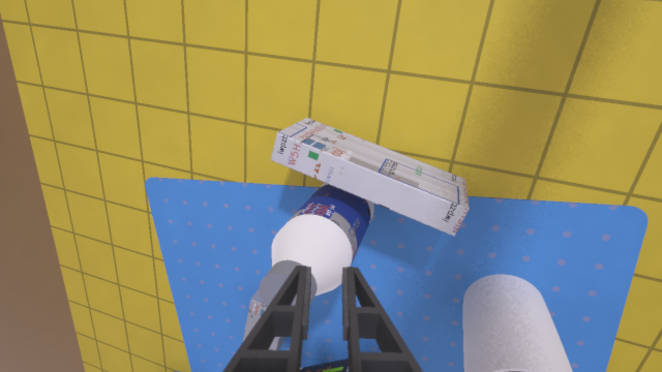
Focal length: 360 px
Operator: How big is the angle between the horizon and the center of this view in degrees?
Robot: 63
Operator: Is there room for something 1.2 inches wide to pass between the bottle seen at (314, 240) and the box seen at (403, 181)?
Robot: no
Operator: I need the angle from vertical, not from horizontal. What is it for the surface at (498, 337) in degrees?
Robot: 0
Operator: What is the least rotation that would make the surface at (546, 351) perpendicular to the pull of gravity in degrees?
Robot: 90
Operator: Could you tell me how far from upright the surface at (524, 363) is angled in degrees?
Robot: 0
